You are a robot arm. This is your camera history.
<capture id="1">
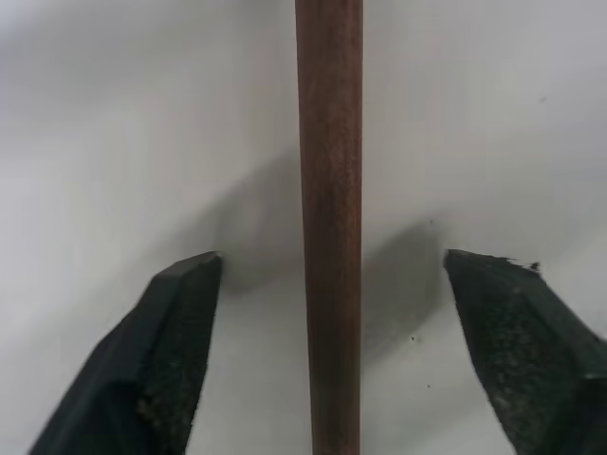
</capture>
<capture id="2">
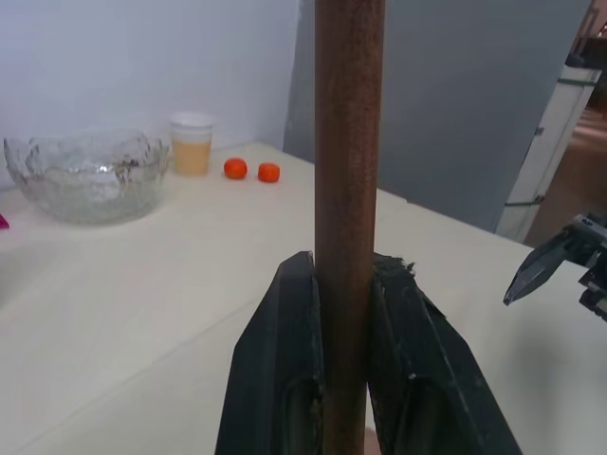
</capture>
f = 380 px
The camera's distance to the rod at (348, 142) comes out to 2.8 inches.
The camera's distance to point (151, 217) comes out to 21.1 inches.
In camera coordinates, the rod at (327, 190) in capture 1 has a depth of 3.1 inches.
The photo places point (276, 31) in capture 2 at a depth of 33.4 inches.
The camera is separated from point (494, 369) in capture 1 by 3.0 inches.
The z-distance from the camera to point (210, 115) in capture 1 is 4.1 inches.
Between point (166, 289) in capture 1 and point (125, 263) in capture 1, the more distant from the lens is point (125, 263) in capture 1.
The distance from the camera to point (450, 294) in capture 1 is 4.5 inches.
